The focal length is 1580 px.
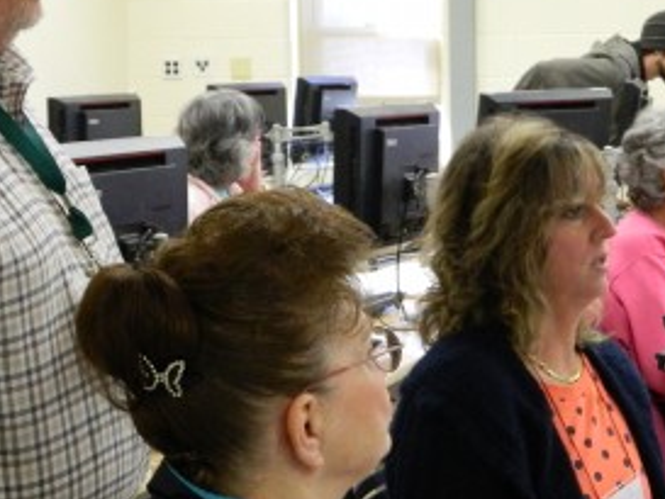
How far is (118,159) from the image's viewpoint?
334 centimetres

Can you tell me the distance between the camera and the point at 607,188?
7.71 ft

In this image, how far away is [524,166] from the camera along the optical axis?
225cm

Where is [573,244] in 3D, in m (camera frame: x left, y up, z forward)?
(-0.34, 0.01, 2.25)

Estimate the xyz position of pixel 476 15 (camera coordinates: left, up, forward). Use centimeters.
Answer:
(-76, 123, 831)

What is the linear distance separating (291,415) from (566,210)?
1.05 metres

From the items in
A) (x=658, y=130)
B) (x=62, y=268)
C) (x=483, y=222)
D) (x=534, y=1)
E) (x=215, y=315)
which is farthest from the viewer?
(x=534, y=1)

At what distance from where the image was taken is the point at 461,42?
826cm

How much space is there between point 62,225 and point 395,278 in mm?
2977

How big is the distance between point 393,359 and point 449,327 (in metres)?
0.78

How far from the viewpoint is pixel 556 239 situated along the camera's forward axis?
2.23 meters

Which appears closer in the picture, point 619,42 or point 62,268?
point 62,268

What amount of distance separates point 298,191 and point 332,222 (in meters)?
0.06

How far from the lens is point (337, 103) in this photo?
6.86 meters

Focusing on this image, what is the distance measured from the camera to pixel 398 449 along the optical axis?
6.74ft

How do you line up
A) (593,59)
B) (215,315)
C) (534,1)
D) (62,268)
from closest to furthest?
1. (215,315)
2. (62,268)
3. (593,59)
4. (534,1)

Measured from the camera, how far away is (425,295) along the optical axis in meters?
2.31

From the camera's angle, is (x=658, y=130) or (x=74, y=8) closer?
(x=658, y=130)

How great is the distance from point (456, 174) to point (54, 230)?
73cm

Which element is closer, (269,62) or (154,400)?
(154,400)

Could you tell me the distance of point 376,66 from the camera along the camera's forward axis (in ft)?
28.5

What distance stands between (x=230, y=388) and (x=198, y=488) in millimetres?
85

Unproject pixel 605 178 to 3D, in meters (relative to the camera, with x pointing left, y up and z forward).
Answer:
(-0.40, 0.10, 2.33)
